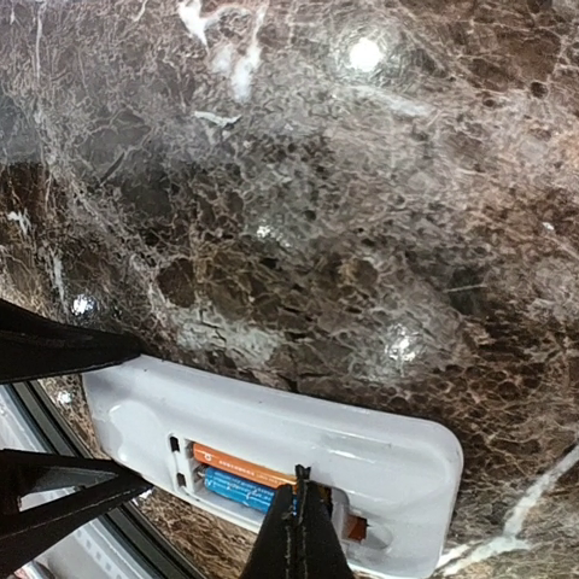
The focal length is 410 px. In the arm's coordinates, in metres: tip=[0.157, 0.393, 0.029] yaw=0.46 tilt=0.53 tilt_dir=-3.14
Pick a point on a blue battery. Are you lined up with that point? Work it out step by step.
Blue battery: pixel (253, 495)
Spot straight below the gripper: (330, 458)
Gap right in the image ≈ -0.016 m
Gap up in the image ≈ -0.007 m
Image right, in the arm's axes = (cos(yaw), sin(yaw)) = (cos(0.46), sin(0.46)) = (0.896, 0.444)
Image up, in the arm's axes = (-sin(yaw), cos(yaw)) = (-0.444, 0.896)
Move = gap right × image right + gap up × image up = -0.016 × (0.896, 0.444) + (-0.007) × (-0.444, 0.896) = (-0.011, -0.013) m
New position = tip + move = (0.157, 0.393) + (-0.011, -0.013) = (0.146, 0.380) m
Distance to move = √((-0.011)² + (-0.013)²) = 0.017 m
Lined up (within 0.02 m)? 0.017 < 0.02, so yes
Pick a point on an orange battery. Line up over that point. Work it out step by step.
Orange battery: pixel (211, 457)
Spot straight below the gripper: (330, 458)
Gap right in the image ≈ -0.029 m
Gap up in the image ≈ 0.002 m
Image right, in the arm's axes = (cos(yaw), sin(yaw)) = (cos(0.46), sin(0.46)) = (0.896, 0.444)
Image up, in the arm's axes = (-sin(yaw), cos(yaw)) = (-0.444, 0.896)
Move = gap right × image right + gap up × image up = -0.029 × (0.896, 0.444) + 0.002 × (-0.444, 0.896) = (-0.027, -0.011) m
New position = tip + move = (0.157, 0.393) + (-0.027, -0.011) = (0.130, 0.382) m
Distance to move = √((-0.027)² + (-0.011)²) = 0.029 m
Lined up before the move (within 0.02 m)? 0.029 ≥ 0.02, so no
